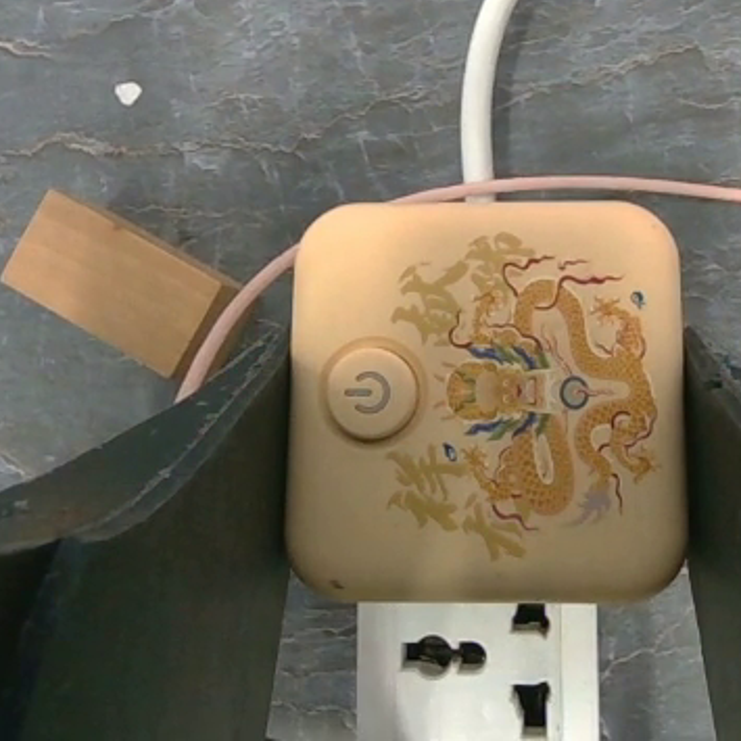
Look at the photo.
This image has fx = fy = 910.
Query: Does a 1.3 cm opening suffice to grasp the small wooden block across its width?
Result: No
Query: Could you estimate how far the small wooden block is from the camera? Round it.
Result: The camera is 21 cm from the small wooden block.
